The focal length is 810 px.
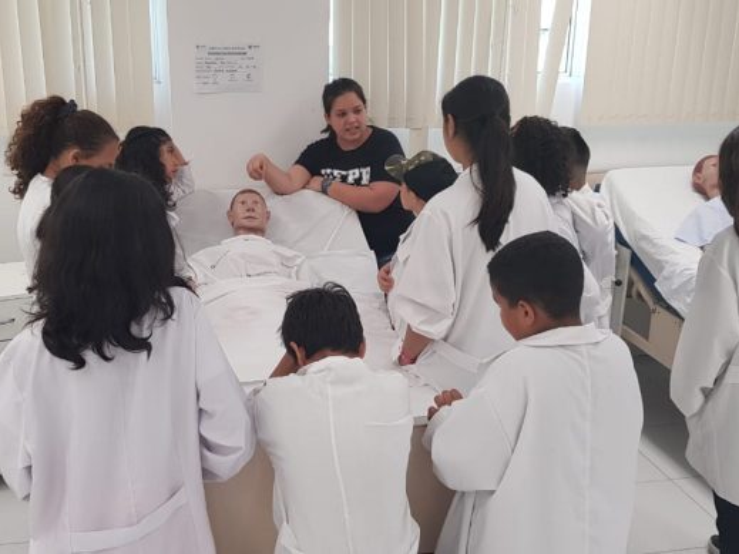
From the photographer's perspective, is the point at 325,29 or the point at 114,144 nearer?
the point at 114,144

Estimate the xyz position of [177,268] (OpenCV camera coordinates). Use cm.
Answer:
(-38, -2, 160)

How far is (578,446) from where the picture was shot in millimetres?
1545

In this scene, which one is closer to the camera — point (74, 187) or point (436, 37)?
point (74, 187)

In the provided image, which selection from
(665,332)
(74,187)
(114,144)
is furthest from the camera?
(665,332)

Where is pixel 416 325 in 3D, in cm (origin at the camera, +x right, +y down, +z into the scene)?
(12, 12, 208)

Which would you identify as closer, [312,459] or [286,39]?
[312,459]

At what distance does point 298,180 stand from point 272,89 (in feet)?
1.41

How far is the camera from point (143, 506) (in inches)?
59.1

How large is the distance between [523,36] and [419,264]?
221cm

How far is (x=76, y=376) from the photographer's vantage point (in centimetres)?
141

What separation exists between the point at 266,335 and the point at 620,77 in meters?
2.50

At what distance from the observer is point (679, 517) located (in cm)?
277

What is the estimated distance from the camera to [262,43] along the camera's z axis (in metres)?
3.46

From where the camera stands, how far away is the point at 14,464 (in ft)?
4.90

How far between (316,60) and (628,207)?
154cm

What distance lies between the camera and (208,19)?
11.0 feet

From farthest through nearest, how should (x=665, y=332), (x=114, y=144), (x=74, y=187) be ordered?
(x=665, y=332) → (x=114, y=144) → (x=74, y=187)

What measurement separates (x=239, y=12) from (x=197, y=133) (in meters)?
0.54

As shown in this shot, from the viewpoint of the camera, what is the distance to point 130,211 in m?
1.33

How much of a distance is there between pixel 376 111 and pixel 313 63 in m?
0.40

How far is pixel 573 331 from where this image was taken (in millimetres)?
1524

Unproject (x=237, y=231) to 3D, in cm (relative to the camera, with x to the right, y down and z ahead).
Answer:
(-55, -19, 332)
